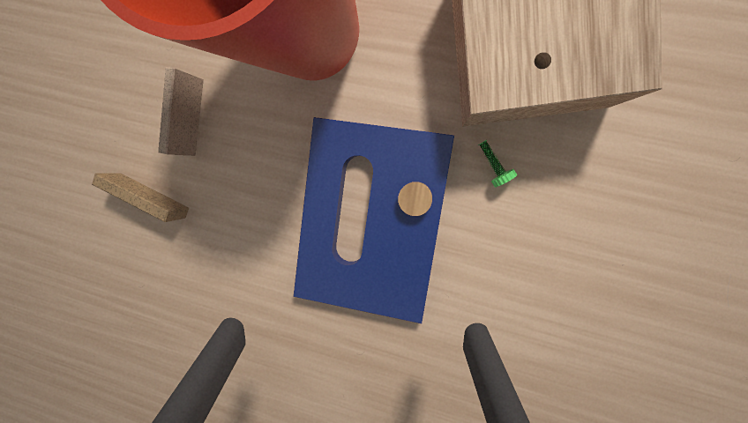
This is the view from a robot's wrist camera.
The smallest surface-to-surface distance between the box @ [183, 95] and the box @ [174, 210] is 1.4 inches.
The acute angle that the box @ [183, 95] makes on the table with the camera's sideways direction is 79°.
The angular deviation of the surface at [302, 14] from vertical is 7°.
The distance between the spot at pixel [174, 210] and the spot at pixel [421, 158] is 6.7 inches.
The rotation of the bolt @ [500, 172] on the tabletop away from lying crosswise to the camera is 58°.
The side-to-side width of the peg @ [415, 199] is 0.8 inches.
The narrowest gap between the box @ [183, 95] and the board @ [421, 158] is 3.4 inches.
